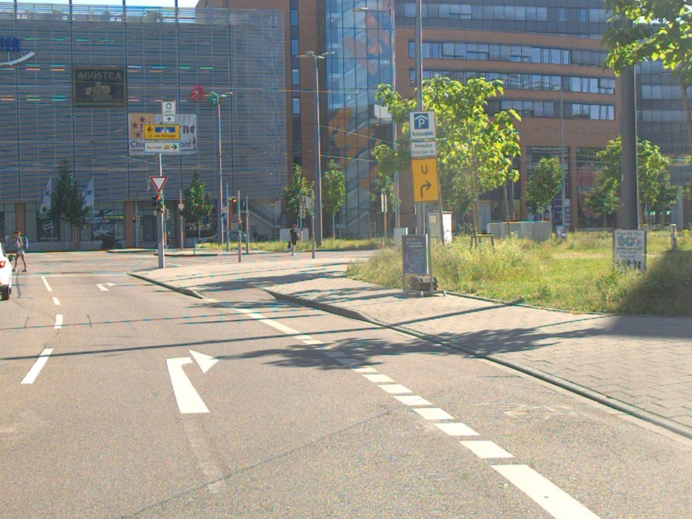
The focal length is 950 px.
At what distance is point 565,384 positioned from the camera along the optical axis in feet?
32.0

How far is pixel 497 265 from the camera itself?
77.8ft

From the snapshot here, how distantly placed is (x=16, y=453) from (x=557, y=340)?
7.98m

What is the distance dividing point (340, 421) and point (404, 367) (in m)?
3.27

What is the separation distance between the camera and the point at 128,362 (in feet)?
37.7

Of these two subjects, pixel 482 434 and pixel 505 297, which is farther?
pixel 505 297

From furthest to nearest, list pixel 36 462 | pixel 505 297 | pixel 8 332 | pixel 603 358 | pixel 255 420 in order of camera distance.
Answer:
1. pixel 505 297
2. pixel 8 332
3. pixel 603 358
4. pixel 255 420
5. pixel 36 462

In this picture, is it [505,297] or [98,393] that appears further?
[505,297]

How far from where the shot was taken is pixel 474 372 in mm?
10646

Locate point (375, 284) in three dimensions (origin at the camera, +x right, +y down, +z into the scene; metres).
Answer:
(0.74, 0.60, 24.52)

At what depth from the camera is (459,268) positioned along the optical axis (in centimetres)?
2360

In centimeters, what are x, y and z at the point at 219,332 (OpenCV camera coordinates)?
(-201, 110, 1505)

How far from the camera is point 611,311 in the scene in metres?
15.9

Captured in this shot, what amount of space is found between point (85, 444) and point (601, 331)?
8487 millimetres

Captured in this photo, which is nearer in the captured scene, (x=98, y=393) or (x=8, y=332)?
(x=98, y=393)

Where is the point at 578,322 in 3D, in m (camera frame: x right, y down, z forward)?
(3.48, 0.90, 14.62)

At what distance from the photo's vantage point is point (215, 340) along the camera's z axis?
13754mm

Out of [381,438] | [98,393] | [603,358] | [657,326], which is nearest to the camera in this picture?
[381,438]

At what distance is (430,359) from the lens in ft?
38.7

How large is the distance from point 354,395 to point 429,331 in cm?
593

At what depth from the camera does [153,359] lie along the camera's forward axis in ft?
38.5

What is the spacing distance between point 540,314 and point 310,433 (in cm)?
941

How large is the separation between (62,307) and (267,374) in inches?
442
